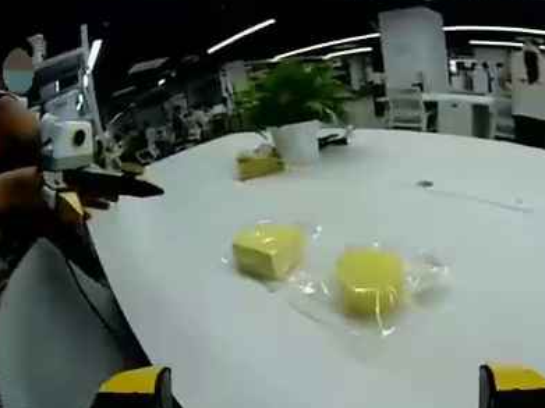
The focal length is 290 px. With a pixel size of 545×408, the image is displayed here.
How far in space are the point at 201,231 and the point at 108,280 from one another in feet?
0.715

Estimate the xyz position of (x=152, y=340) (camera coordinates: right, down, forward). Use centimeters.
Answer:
(-15.6, 16.2, 31.8)

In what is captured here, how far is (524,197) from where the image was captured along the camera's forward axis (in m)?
0.425

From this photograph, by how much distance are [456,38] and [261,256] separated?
251.24 inches

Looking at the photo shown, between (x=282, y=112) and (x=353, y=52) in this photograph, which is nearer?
(x=282, y=112)

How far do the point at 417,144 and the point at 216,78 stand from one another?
5.242 m

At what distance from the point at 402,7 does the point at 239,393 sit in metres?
6.029

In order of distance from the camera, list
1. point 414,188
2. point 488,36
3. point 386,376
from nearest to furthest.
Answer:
1. point 386,376
2. point 414,188
3. point 488,36

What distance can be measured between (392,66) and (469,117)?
283.2 cm

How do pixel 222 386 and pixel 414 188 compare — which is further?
pixel 414 188

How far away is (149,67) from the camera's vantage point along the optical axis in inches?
196.37

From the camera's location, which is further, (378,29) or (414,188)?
(378,29)

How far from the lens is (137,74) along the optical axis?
5.010 m

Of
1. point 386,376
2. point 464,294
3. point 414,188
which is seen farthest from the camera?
point 414,188

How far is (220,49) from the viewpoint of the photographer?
5141 millimetres

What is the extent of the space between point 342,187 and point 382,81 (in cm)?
524.5

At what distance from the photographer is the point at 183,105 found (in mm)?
5412

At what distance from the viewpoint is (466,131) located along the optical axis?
2493mm

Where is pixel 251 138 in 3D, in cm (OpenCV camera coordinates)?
(-12.4, -36.9, 163.7)

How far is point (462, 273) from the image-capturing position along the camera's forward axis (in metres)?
0.297

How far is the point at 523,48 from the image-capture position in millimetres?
1538

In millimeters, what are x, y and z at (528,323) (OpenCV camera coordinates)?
(254, 115, 193)

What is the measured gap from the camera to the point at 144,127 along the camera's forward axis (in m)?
5.354
